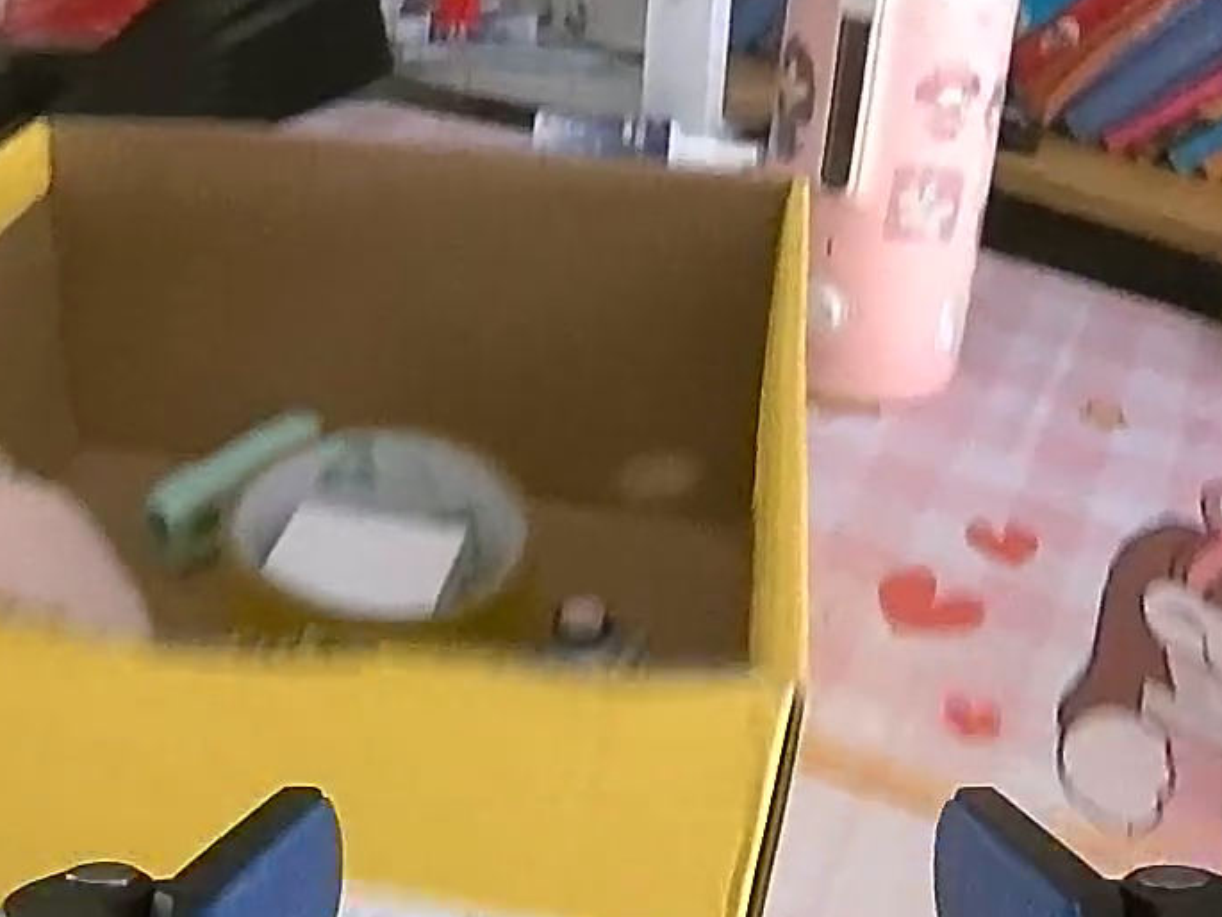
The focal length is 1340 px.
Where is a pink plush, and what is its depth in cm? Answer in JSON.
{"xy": [2, 543], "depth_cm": 27.9}
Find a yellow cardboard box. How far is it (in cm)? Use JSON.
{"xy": [181, 757], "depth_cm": 20.8}
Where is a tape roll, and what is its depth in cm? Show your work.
Location: (377, 543)
Edges: (223, 534), (526, 537)
Apparent span = sqrt((526 - 223)**2 + (537 - 534)**2) = 303 px
Real span ~ 7.9 cm
Distance = focal length * real span / apparent span = 1340 * 7.9 / 303 = 34.9 cm
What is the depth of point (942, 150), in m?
0.437
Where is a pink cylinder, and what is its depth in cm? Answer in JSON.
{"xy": [894, 168], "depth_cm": 43.8}
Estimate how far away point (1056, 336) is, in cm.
55.8
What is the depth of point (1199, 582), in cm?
41.3
